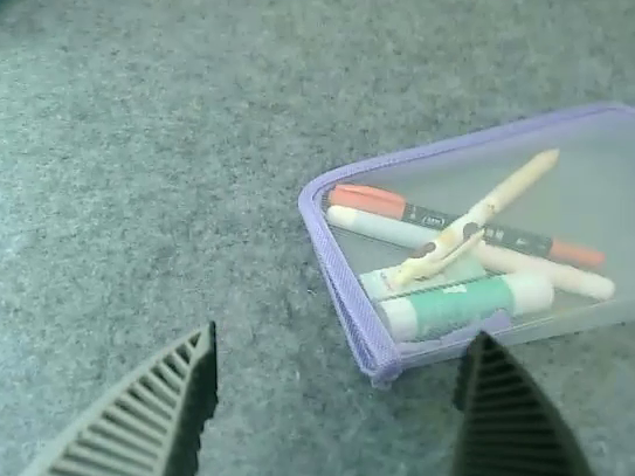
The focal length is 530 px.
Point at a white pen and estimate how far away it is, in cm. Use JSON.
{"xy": [464, 233], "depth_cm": 27.0}
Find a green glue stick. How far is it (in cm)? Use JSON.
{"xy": [426, 315], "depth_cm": 23.3}
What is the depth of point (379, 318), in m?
0.234
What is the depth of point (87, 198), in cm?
29.9
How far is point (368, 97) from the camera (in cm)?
34.4
